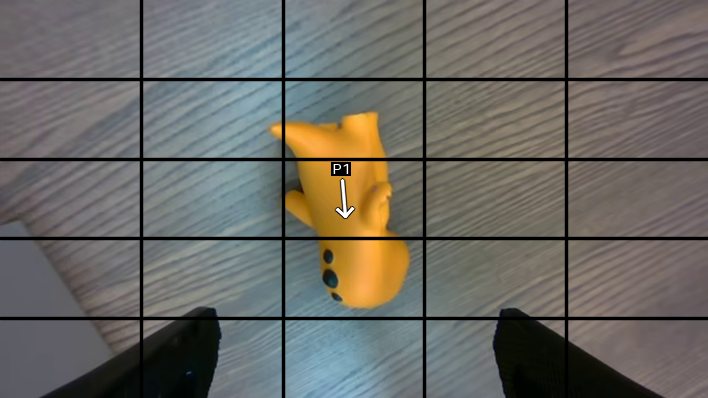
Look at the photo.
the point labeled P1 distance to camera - 0.231 metres.
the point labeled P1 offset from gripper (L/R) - 0.004 metres to the left.
